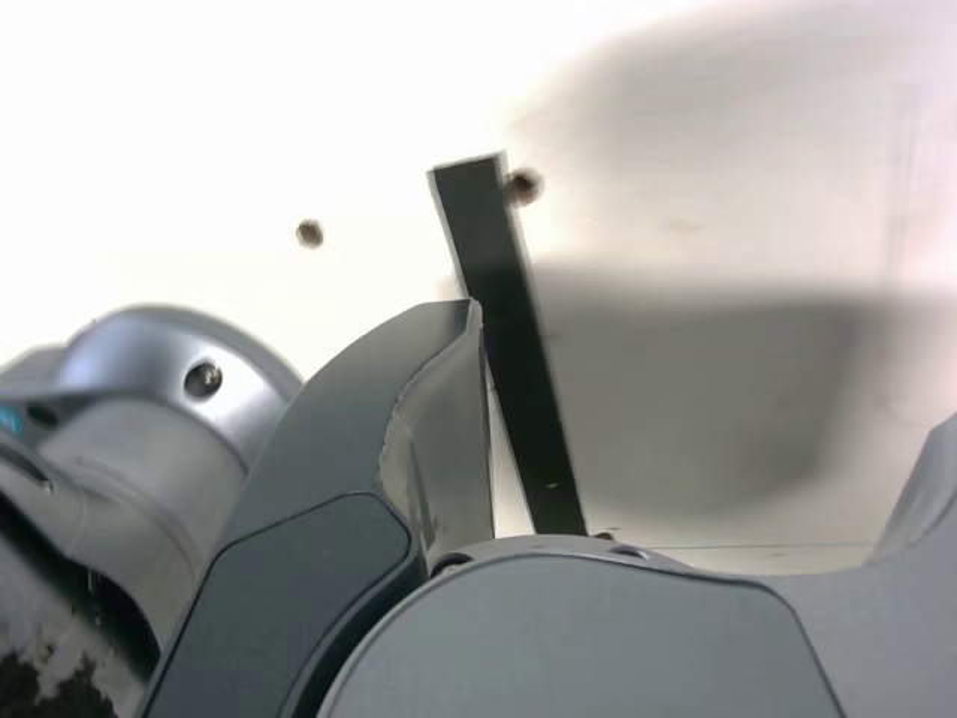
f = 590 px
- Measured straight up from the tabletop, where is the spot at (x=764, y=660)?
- approx. 12.2 cm
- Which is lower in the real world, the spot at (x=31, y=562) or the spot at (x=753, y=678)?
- the spot at (x=31, y=562)
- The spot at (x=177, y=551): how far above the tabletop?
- approx. 6.0 cm
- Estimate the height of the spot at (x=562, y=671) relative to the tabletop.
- approx. 12.5 cm
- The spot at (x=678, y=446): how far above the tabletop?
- approx. 0.0 cm
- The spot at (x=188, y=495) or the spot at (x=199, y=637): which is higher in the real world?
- the spot at (x=199, y=637)
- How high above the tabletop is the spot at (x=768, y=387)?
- approx. 0.0 cm
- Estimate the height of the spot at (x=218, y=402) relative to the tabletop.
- approx. 1.8 cm
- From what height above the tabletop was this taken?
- approx. 15.3 cm
